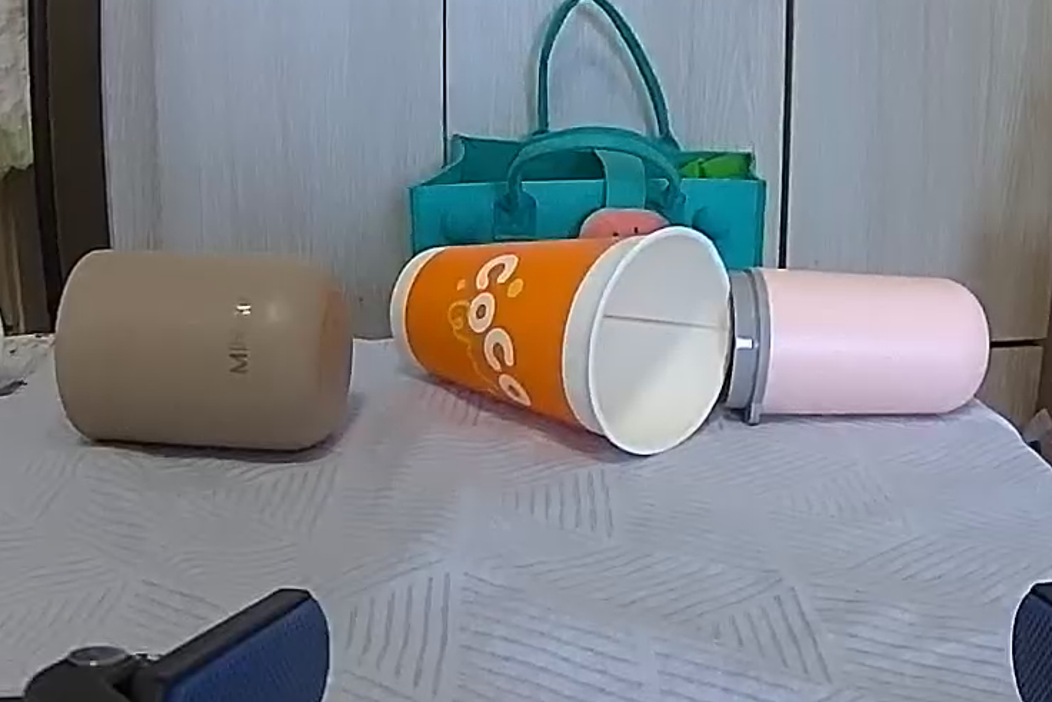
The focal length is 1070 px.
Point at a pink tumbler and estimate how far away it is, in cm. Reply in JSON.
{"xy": [815, 342], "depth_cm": 43.1}
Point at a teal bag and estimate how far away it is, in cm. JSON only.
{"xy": [538, 188], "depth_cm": 86.3}
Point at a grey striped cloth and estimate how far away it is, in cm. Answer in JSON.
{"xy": [721, 665], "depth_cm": 26.3}
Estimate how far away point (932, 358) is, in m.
0.44
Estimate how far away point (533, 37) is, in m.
1.01
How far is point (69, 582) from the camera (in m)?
0.28
